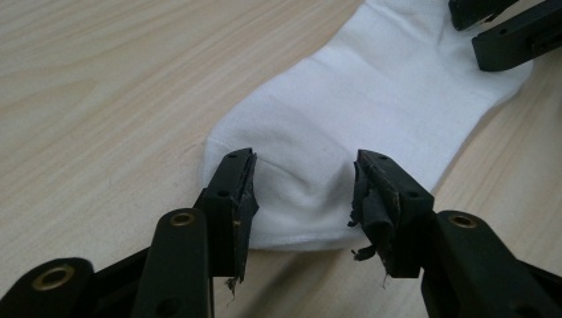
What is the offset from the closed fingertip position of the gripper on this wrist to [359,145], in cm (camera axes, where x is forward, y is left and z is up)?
(0.2, -2.2, 1.3)

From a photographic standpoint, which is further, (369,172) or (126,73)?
(126,73)

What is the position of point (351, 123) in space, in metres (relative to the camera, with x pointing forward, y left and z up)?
(0.122, -0.030, 0.015)

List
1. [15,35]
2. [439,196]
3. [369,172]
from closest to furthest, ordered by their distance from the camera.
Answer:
1. [369,172]
2. [439,196]
3. [15,35]

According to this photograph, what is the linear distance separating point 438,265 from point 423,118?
8.1 cm

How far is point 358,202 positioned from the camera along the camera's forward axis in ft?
0.297

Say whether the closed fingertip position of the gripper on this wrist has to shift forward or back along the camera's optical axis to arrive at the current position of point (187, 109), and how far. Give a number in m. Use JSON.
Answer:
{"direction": "forward", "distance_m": 0.018}

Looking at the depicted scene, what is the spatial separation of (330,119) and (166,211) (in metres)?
0.075

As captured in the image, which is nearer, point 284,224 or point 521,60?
point 284,224

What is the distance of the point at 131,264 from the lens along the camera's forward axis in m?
0.063

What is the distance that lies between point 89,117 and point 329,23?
13.5 cm

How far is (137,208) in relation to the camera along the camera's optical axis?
109 mm

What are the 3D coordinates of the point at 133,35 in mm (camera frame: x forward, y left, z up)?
(150, 78, 65)

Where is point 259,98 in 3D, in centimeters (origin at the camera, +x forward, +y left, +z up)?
(11.8, 0.9, 2.5)

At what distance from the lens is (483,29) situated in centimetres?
17.0

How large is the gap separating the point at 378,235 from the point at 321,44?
0.119 metres

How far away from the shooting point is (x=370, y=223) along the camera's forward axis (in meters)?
0.073

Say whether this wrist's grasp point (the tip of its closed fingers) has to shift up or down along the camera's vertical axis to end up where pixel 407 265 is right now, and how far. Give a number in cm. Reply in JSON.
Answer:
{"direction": "down", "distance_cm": 1.9}

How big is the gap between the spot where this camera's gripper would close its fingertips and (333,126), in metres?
0.024

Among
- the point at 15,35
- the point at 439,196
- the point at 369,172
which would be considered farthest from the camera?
the point at 15,35

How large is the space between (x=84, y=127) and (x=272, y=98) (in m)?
0.082

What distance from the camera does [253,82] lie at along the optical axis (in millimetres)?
142

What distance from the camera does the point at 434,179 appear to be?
0.380 feet

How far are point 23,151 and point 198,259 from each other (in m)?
0.109

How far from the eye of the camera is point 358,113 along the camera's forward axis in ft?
0.412

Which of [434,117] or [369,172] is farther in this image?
[434,117]

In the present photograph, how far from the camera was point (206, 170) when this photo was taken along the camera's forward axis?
0.110m
